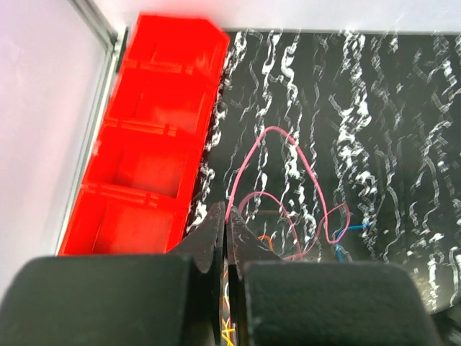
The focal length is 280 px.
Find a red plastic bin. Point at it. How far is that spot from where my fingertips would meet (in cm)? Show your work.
Where the fingertips would meet: at (227, 212), depth ~ 14.9 cm
Red plastic bin: at (176, 45), depth ~ 60.9 cm
Forward = object depth - fingertip depth = 60.9 - 14.9 = 46.0 cm
Right of the fingertips ~ -11.7 cm
Down from the fingertips ~ -30.4 cm
Distance = sqrt(forward**2 + right**2 + down**2) = sqrt(46.0**2 + (-11.7)**2 + (-30.4)**2) = 56.4 cm
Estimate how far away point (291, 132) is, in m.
0.54
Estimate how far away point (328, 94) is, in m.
0.55
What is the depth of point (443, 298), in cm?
44.4
